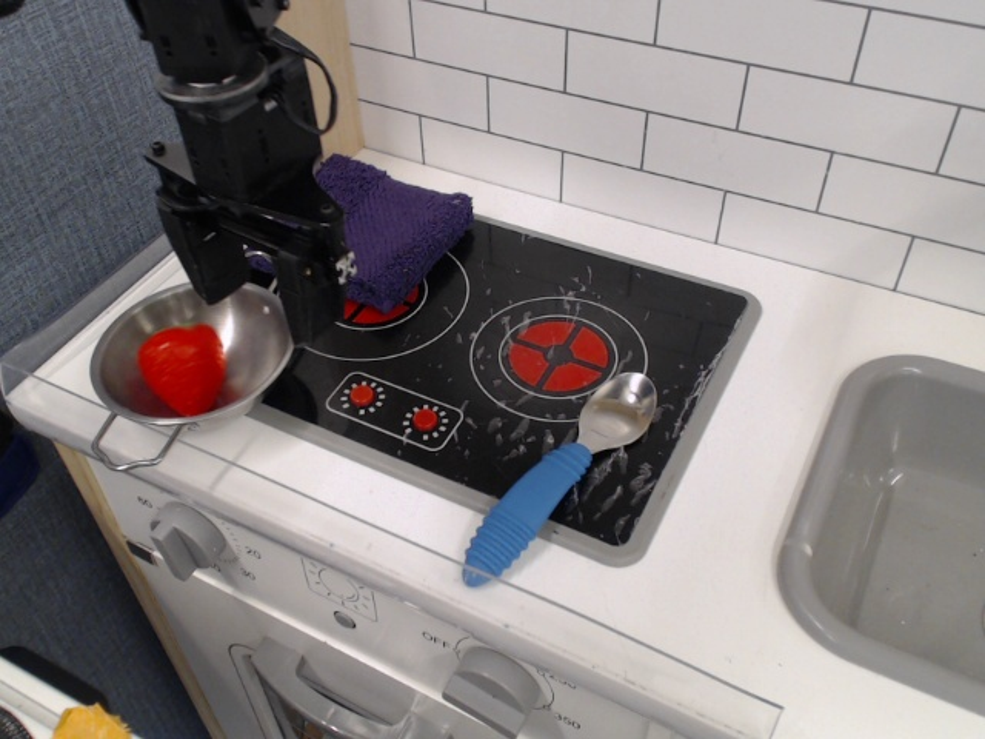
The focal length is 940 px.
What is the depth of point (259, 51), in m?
0.347
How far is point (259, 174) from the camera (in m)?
0.353
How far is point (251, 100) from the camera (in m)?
0.336
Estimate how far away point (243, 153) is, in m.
0.342
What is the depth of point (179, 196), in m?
0.383
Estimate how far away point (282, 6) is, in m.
0.341
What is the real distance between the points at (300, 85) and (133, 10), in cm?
6.3
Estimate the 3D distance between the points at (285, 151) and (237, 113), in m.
0.030
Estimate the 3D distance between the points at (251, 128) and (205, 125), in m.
0.016
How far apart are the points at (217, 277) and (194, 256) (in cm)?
1.8
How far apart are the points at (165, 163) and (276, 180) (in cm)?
5.0
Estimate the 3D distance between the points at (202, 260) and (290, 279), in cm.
6.3
